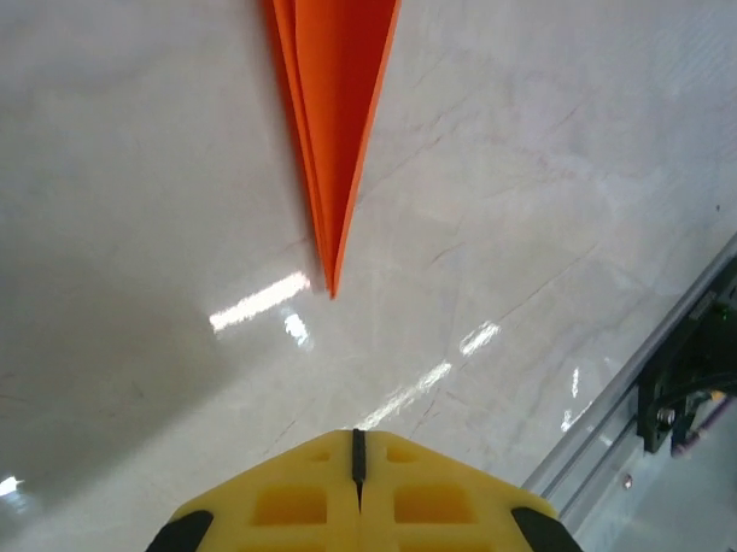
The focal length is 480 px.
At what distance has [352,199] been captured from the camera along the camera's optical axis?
11.5cm

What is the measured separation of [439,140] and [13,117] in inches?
4.09

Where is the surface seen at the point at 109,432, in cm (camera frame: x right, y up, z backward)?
(-5.2, -3.1, -9.3)

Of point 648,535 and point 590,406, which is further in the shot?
point 648,535

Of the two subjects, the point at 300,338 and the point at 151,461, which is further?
the point at 300,338

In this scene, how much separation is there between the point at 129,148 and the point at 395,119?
0.226 feet

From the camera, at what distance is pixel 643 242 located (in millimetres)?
263

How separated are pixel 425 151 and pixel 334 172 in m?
0.037

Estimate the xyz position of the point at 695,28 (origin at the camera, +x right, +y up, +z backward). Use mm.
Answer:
(173, 132, -254)

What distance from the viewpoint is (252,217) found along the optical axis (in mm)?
106

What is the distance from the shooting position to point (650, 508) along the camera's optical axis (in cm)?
37.9

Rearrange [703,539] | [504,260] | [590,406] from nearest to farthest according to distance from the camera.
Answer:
1. [504,260]
2. [590,406]
3. [703,539]

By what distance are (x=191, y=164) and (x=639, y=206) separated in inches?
9.32

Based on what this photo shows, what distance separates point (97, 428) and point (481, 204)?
5.00 inches

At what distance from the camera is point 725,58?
295 mm

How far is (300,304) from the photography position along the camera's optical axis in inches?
4.67

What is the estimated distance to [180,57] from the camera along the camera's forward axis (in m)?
0.089

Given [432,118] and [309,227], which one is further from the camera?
[432,118]

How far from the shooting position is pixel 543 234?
0.191 m

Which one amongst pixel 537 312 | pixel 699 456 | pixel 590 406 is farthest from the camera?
pixel 699 456

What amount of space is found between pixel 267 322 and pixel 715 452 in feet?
1.916

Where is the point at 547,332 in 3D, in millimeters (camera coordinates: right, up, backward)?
(78, -25, -208)

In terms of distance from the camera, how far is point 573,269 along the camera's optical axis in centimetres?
21.4
